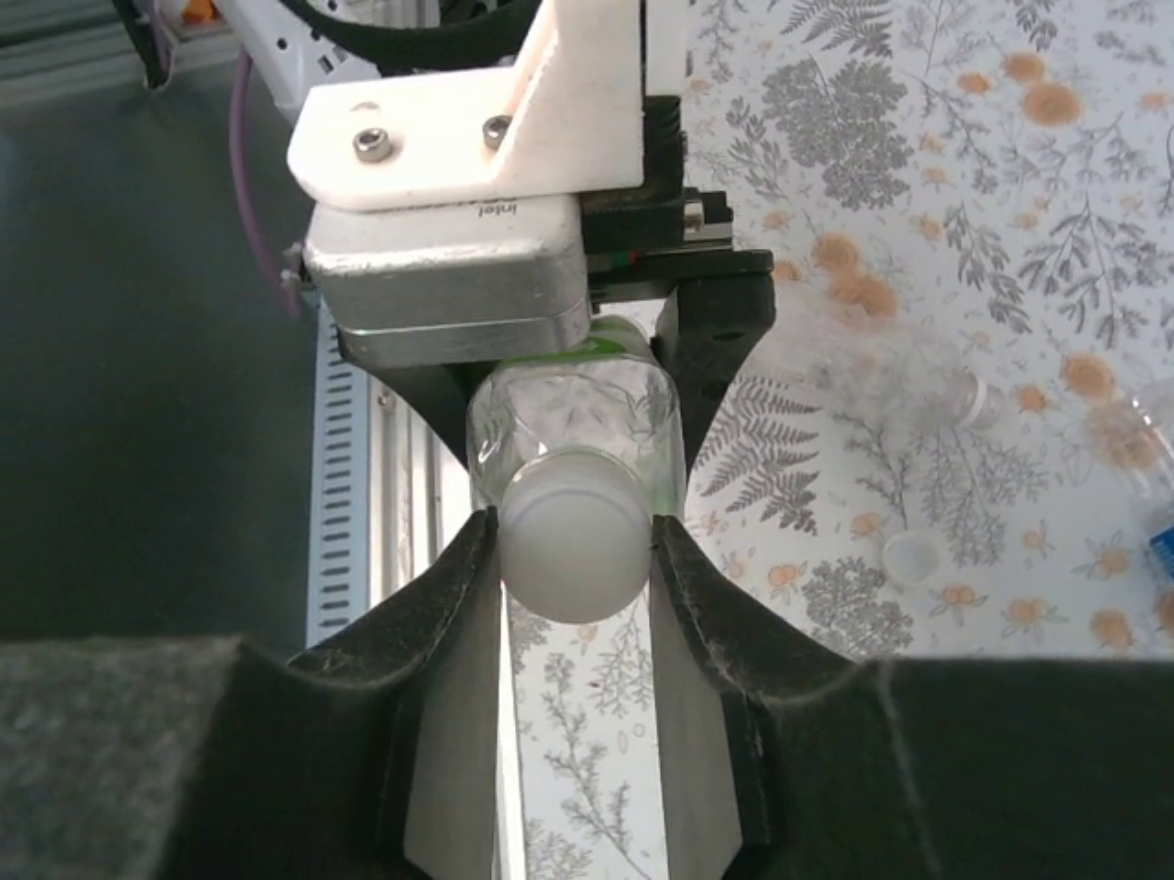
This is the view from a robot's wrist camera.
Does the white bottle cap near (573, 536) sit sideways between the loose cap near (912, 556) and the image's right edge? no
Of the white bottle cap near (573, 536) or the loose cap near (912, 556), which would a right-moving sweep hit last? the loose cap
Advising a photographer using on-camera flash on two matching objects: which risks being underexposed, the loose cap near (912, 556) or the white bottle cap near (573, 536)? the loose cap
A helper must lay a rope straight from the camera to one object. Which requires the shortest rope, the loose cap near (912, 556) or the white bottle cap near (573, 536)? the white bottle cap
